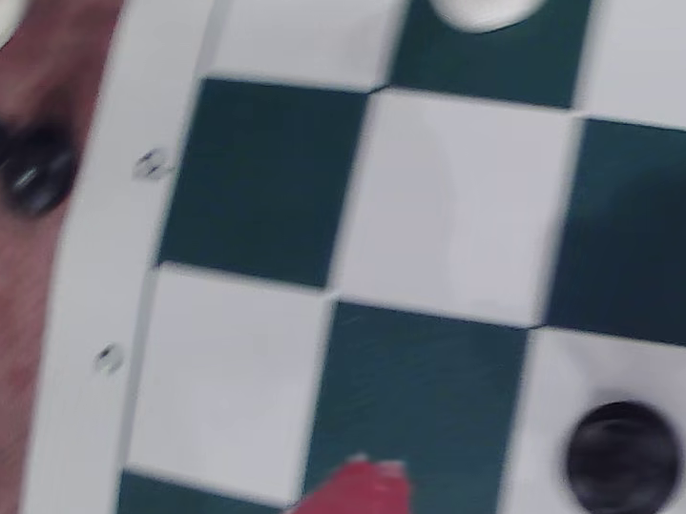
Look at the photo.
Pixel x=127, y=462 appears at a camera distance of 0.217 m.
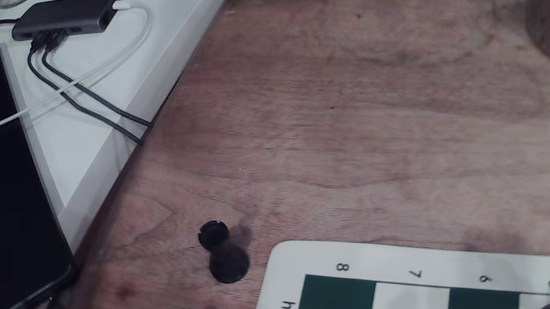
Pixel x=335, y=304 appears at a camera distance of 0.310 m.
